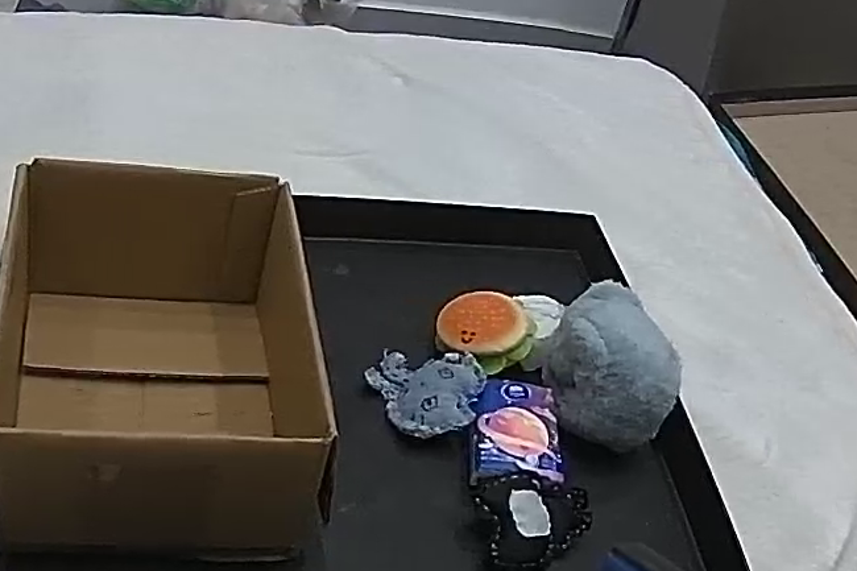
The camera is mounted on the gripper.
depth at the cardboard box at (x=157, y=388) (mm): 562
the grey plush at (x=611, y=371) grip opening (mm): 80
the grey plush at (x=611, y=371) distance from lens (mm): 543
